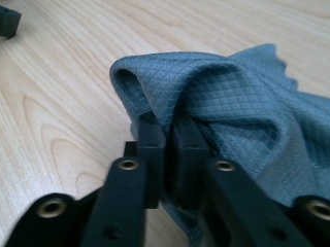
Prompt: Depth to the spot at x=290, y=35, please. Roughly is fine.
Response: 18 cm

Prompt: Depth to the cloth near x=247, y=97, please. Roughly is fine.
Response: 9 cm

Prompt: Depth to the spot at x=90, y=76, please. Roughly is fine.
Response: 16 cm

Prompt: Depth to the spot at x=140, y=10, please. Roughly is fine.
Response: 20 cm

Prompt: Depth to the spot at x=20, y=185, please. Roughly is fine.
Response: 12 cm

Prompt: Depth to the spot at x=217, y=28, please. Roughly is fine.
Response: 19 cm

